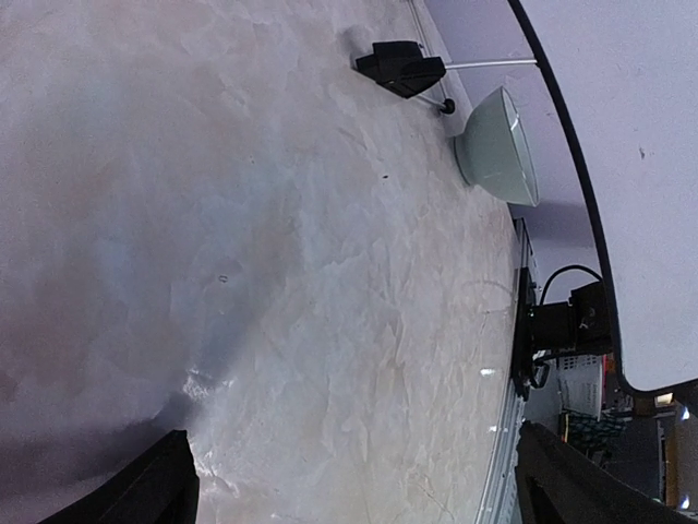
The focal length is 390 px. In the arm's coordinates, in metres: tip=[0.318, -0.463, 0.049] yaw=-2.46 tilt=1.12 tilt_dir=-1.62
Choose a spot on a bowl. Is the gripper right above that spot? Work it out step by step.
Bowl: pixel (493, 157)
Going straight down, the gripper lands at: (253, 436)
Error right in the image: about 0.209 m
Error up in the image: about 0.191 m
Image right, in the arm's axes = (cos(yaw), sin(yaw)) = (cos(-2.46), sin(-2.46)) = (-0.777, -0.630)
Image up, in the arm's axes = (-sin(yaw), cos(yaw)) = (0.630, -0.777)
Move = error right * image right + error up * image up = 0.209 * (-0.777, -0.630) + 0.191 * (0.630, -0.777) = (-0.042, -0.280) m
New position = tip + move = (0.318, -0.463) + (-0.042, -0.280) = (0.276, -0.743) m
Length of the move = sqrt((-0.042)^2 + (-0.280)^2) = 0.283 m
Lined up (within 0.02 m)? 0.283 >= 0.02, so no
